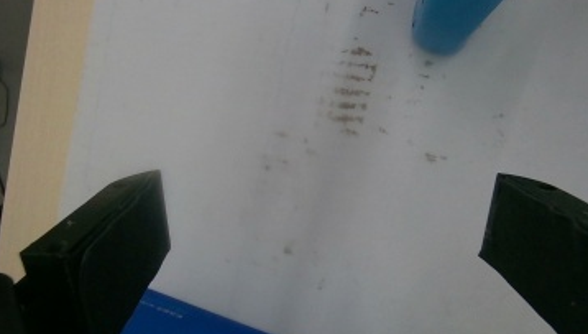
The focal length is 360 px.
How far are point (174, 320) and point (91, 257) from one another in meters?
0.276

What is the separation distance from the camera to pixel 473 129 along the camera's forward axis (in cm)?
28.1

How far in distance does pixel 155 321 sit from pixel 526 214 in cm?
30.0

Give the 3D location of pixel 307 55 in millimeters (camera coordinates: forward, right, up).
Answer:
(305, 12, 95)

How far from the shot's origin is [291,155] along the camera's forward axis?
12.26 inches

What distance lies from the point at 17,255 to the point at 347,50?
0.425 metres

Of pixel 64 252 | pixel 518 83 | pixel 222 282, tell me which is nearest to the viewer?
pixel 64 252

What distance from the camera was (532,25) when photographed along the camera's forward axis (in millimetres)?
270

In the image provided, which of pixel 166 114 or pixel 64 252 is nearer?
pixel 64 252

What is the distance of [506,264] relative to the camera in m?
0.086

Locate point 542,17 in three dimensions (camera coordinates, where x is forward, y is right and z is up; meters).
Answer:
(0.269, 0.186, 0.112)

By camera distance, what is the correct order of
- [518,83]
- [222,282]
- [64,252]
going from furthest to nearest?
1. [222,282]
2. [518,83]
3. [64,252]

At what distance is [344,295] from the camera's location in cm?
30.7

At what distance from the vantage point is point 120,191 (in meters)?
0.082

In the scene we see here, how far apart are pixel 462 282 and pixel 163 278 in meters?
0.269

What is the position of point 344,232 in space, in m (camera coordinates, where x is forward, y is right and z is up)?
(0.305, 0.043, -0.056)

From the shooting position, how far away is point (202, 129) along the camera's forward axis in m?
0.328

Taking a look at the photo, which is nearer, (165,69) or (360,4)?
(360,4)

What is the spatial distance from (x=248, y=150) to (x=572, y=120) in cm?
25.4

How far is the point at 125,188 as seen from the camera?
0.276ft

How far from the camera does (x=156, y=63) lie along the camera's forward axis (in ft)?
1.098

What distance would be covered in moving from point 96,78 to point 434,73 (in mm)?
313

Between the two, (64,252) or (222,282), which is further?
(222,282)
